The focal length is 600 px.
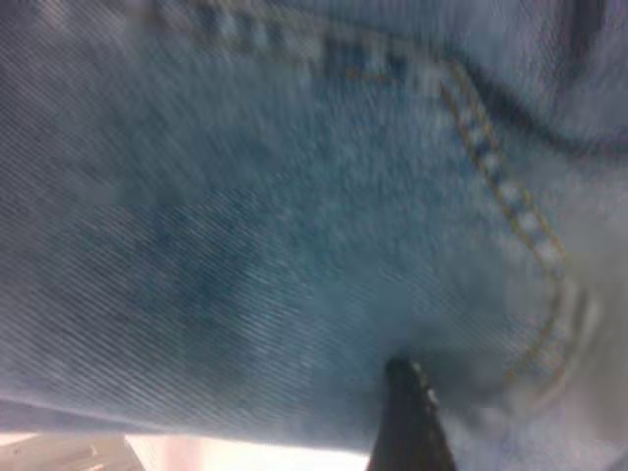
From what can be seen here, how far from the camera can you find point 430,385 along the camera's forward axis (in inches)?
4.45

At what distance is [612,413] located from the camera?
0.394 ft
